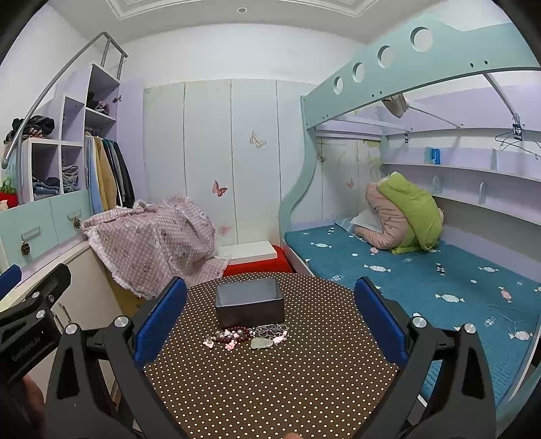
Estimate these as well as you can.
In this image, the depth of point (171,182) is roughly 1.56 m.
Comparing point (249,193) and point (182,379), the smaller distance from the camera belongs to point (182,379).
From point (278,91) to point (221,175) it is 0.90 m.
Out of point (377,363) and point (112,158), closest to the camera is point (377,363).
